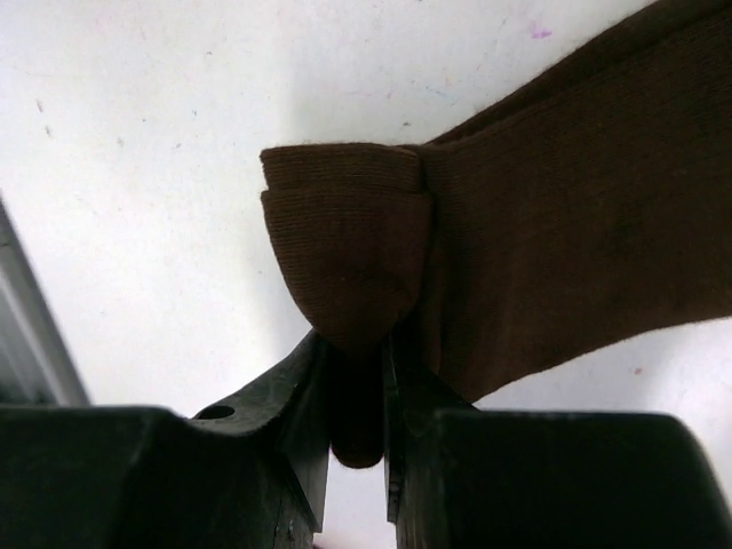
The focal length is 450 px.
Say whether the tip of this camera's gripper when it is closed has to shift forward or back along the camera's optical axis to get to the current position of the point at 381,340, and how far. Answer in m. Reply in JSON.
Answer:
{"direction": "back", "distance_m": 0.027}

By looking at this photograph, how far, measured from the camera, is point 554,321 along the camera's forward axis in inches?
5.28

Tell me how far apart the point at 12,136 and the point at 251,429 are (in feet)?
0.525

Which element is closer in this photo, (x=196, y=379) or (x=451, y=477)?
(x=451, y=477)

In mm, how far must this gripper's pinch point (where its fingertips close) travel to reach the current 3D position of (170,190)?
78

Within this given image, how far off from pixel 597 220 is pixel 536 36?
4.8 centimetres

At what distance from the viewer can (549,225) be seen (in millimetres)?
119

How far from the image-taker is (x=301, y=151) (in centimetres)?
11.2

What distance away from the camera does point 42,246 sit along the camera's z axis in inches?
7.02

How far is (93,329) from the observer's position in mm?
199

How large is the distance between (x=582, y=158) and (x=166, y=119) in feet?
0.391

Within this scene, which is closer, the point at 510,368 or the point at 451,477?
the point at 451,477

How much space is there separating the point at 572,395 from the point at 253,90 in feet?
0.463

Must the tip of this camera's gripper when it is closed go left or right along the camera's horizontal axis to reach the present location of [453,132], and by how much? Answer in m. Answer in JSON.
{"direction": "right", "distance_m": 0.025}

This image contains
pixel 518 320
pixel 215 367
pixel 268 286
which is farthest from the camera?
pixel 215 367

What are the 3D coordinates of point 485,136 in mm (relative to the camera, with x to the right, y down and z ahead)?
(27, -33, 110)

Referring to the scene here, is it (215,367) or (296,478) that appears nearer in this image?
(296,478)

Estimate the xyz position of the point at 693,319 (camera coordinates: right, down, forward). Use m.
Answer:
(0.090, 0.014, 0.127)

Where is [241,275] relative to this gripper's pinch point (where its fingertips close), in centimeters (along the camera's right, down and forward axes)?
(-4.3, -1.7, 1.2)

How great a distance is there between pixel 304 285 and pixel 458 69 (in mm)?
67

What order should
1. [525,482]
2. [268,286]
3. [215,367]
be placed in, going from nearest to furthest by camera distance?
[525,482] → [268,286] → [215,367]

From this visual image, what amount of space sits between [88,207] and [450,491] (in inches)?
6.87

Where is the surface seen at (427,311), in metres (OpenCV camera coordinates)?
(0.015, 0.011, 0.131)

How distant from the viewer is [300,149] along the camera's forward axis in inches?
4.40

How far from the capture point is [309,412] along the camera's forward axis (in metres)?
0.087

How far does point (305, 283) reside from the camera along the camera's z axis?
119 mm

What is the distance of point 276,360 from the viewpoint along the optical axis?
18.0cm
